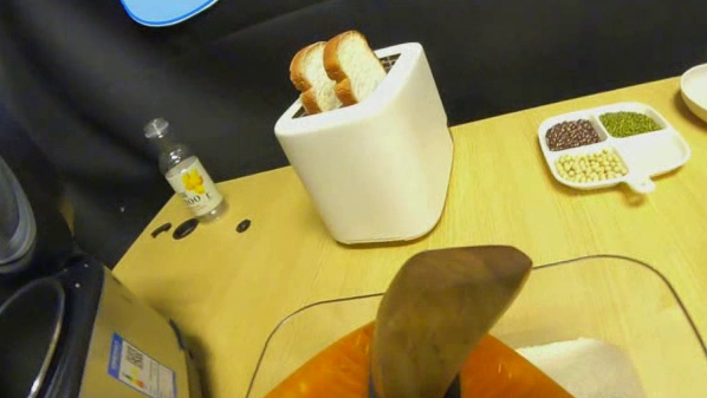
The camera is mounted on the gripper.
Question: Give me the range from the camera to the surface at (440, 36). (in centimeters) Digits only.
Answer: 53.6

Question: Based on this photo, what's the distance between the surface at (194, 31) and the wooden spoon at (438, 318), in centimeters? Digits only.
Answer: 67.1

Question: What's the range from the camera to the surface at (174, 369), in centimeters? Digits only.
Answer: 26.6

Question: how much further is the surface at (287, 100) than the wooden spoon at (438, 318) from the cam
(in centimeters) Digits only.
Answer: 54.6

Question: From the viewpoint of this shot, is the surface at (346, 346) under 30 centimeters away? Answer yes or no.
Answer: yes

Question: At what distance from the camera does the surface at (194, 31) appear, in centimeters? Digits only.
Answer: 56.4

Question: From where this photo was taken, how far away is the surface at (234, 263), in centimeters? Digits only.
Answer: 47.6

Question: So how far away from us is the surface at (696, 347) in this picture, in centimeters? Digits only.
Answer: 15.3

